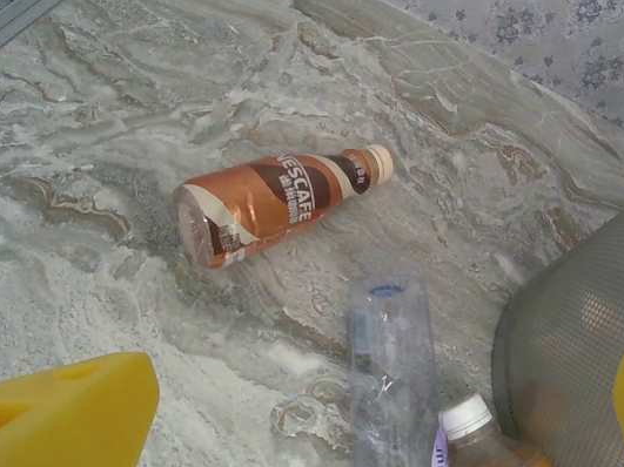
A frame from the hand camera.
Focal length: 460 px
(1) the brown bottle at pixel (279, 203), width
I need it in cm.
Solution: 5 centimeters
(2) How long is the brown bottle at pixel (279, 203), measured along its longest visible side in cm?
Solution: 17 centimeters
(3) Checking: how far is the brown bottle at pixel (279, 203) from the white-capped bottle at pixel (478, 440) in cm?
Solution: 19 centimeters
(4) What depth would a depth sensor at the camera report for the brown bottle at pixel (279, 203) in cm?
Solution: 29 centimeters
(5) what is distance of the white-capped bottle at pixel (478, 440) to the camera
I need it in cm.
Solution: 27 centimeters
